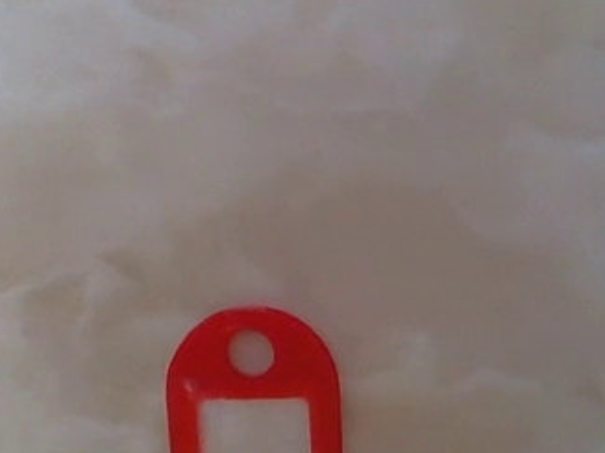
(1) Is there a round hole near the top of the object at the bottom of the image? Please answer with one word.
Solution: Yes
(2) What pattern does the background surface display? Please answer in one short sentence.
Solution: The surface displays a soft, cloudy, marble-like pattern.
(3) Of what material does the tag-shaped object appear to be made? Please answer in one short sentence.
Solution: It appears to be made of plastic.
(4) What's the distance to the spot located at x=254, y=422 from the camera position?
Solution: 3.7 inches.
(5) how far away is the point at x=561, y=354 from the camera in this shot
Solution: 3.5 inches.
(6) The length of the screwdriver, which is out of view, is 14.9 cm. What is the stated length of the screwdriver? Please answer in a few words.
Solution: 14.9 cm
